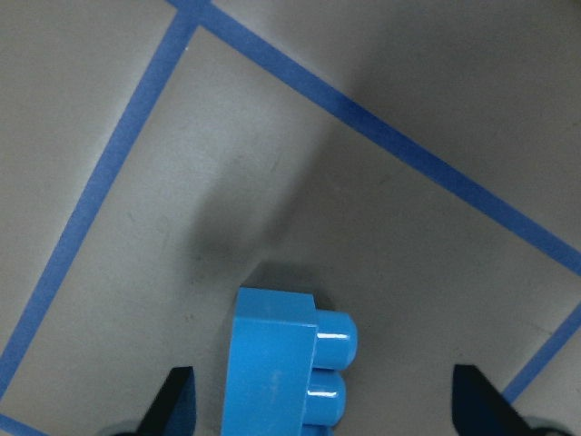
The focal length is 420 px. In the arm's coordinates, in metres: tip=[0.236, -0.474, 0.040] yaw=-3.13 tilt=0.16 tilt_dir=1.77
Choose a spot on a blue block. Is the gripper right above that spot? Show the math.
Blue block: pixel (289, 345)
Going straight down, the gripper lands at: (320, 338)
Offset right in the image ≈ -0.013 m
Offset up in the image ≈ 0.002 m
Image right, in the arm's axes = (cos(yaw), sin(yaw)) = (cos(-3.13), sin(-3.13)) = (-1.000, -0.012)
Image up, in the arm's axes = (-sin(yaw), cos(yaw)) = (0.012, -1.000)
Move = offset right · image right + offset up · image up = -0.013 · (-1.000, -0.012) + 0.002 · (0.012, -1.000) = (0.013, -0.002) m
Goal = tip + move = (0.236, -0.474) + (0.013, -0.002) = (0.249, -0.476) m
Distance to move = √(0.013² + (-0.002)²) = 0.013 m
Lined up (within 0.02 m)? 0.013 < 0.02, so yes
